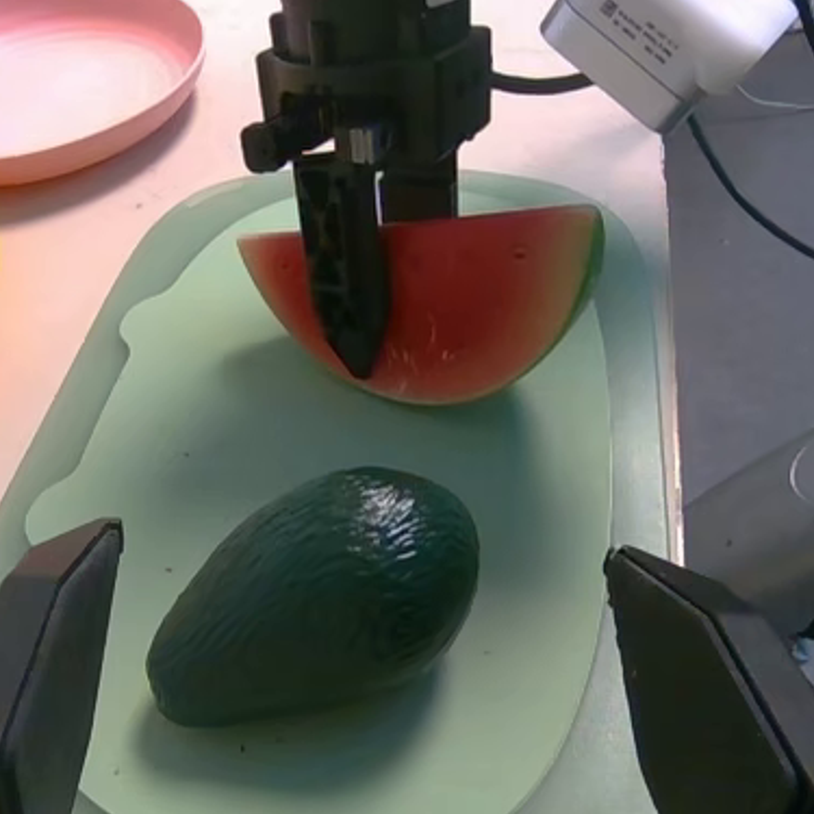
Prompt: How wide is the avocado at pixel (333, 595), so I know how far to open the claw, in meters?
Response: Around 0.051 m, I'd say.

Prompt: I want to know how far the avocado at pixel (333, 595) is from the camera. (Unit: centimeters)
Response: 19.4 cm or so.

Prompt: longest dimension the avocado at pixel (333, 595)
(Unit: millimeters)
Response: I'd put the avocado at pixel (333, 595) at 85 mm.

